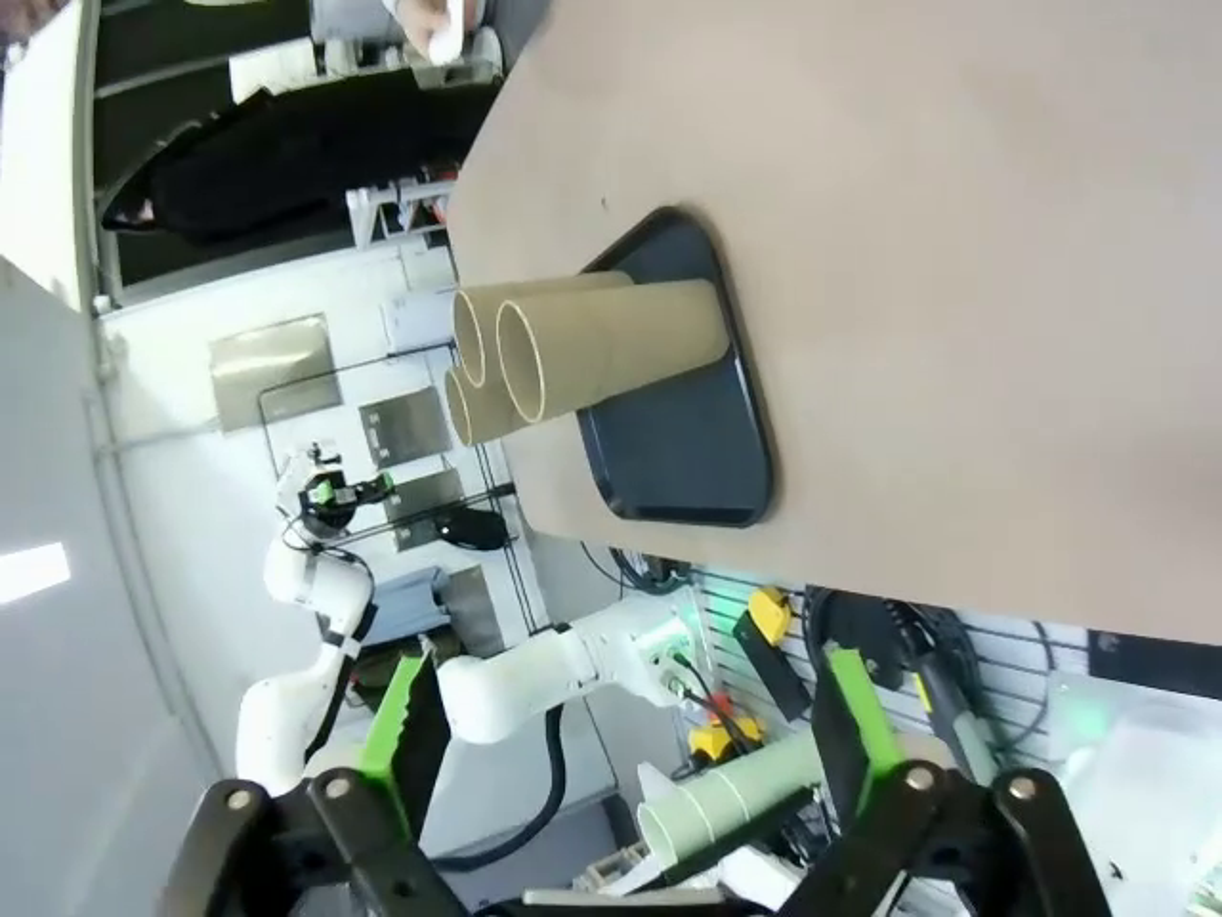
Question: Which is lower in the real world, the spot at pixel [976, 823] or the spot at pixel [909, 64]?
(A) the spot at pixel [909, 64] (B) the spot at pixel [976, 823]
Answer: A

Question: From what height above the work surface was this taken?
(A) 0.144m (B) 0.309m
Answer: B

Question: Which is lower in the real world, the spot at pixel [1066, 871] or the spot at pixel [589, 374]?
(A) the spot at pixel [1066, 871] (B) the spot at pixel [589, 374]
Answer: B

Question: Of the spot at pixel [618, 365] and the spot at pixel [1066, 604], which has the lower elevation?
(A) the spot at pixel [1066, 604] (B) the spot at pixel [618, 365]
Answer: A

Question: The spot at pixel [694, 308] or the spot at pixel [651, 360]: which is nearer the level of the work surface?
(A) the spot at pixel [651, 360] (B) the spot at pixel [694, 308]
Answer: B

